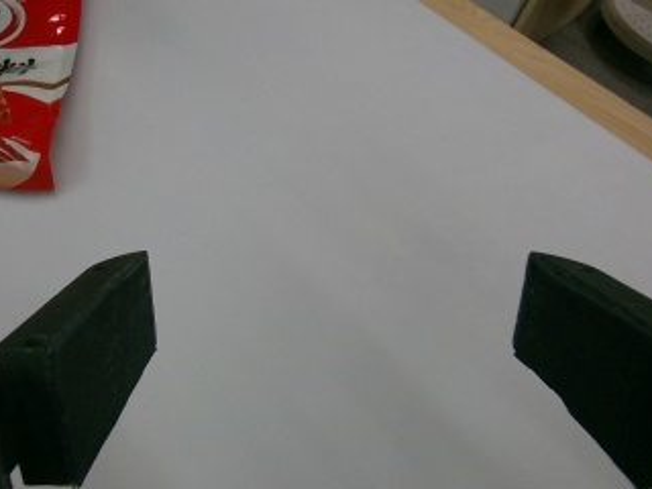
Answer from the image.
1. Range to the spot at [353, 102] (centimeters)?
31.3
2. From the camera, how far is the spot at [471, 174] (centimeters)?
29.6
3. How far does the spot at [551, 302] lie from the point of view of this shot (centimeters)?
8.8
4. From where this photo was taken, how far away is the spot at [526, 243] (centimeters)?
27.3
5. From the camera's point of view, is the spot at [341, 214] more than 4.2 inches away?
Yes.
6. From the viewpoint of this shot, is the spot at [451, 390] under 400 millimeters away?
Yes.
